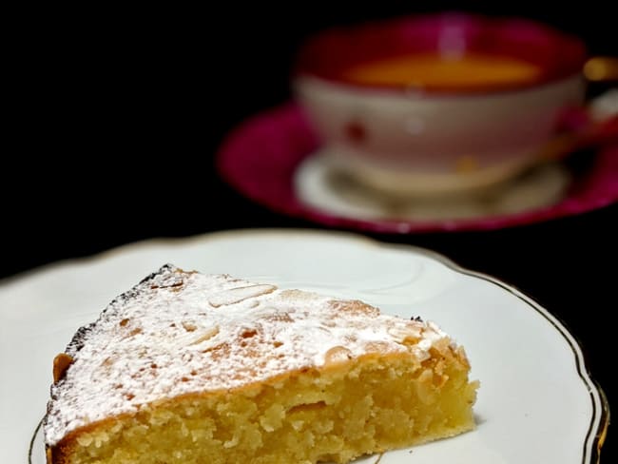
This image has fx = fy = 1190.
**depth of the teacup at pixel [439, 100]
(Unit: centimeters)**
36.9 centimetres

